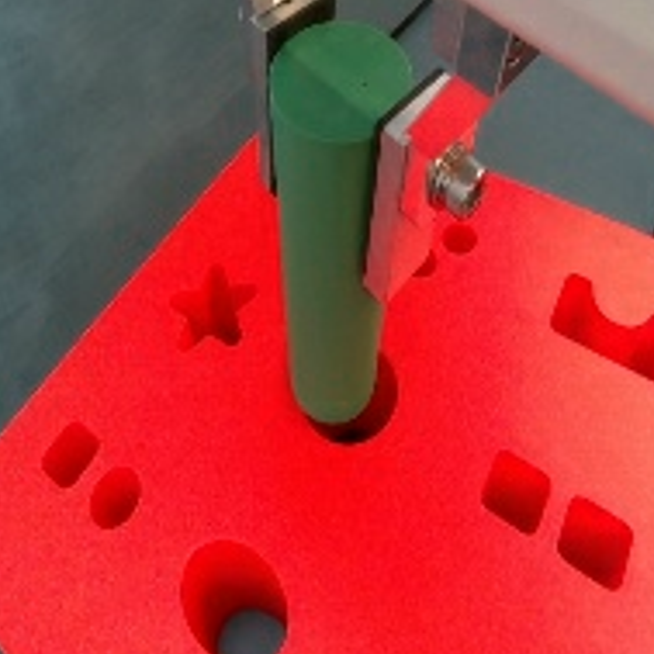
### what depth is pixel (354, 202) at
A) 121mm
B) 55mm
A) 121mm

### Between pixel (160, 153) and pixel (302, 223), which is at greater depth?
A) pixel (302, 223)
B) pixel (160, 153)
B) pixel (160, 153)

### What depth does the camera see pixel (420, 541) at?
A) 336mm
B) 659mm
C) 171mm
C) 171mm

### Is pixel (98, 164) set back farther from the camera than pixel (378, 441)?
A) Yes
B) No
A) Yes

### depth from camera for pixel (43, 39)
A) 516mm
B) 275mm
C) 146mm
B) 275mm

